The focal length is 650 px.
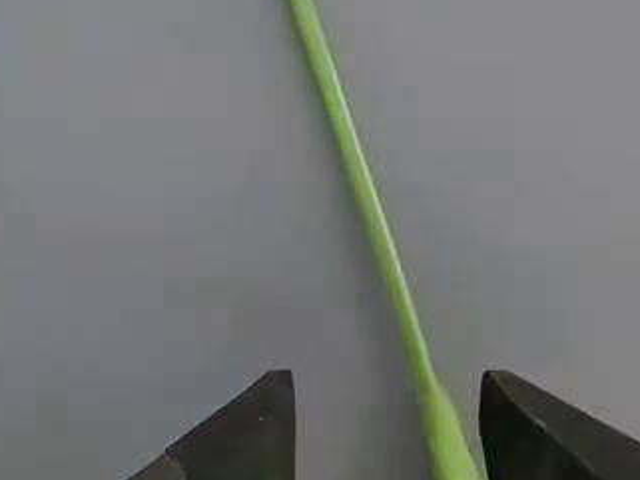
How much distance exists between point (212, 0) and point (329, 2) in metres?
0.025

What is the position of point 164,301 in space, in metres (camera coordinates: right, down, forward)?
(-0.033, 0.013, 0.136)

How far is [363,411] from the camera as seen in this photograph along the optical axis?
0.144 meters

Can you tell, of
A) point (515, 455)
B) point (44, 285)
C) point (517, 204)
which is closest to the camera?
point (515, 455)

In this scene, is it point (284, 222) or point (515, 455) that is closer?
point (515, 455)

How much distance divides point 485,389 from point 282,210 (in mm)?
61

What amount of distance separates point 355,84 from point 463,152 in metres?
0.029

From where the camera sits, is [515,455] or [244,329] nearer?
[515,455]

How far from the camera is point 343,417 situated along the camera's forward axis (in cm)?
14.4

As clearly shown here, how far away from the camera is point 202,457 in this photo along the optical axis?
0.072m

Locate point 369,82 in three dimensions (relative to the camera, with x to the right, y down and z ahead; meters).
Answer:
(0.011, -0.035, 0.146)

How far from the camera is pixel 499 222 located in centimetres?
15.1

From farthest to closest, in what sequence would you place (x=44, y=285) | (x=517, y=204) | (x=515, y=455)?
(x=517, y=204), (x=44, y=285), (x=515, y=455)

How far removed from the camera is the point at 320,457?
0.467ft

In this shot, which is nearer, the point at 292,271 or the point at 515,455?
the point at 515,455

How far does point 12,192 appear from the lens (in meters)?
0.131

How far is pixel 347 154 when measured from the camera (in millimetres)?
144

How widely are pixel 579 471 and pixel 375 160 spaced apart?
0.090m

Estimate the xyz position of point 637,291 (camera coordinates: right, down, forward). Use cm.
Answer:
(7.9, 1.3, 15.8)

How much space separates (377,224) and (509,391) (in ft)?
0.194

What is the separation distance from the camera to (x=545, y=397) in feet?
0.299

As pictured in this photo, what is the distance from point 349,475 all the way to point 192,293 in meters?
0.054

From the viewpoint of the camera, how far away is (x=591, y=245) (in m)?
0.156
